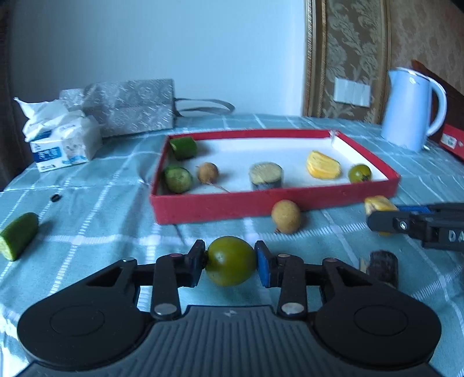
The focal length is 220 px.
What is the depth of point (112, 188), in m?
0.261
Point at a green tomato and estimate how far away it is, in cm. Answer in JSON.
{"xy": [231, 260], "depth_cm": 12.4}
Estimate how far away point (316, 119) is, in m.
0.612
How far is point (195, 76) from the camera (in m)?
0.672
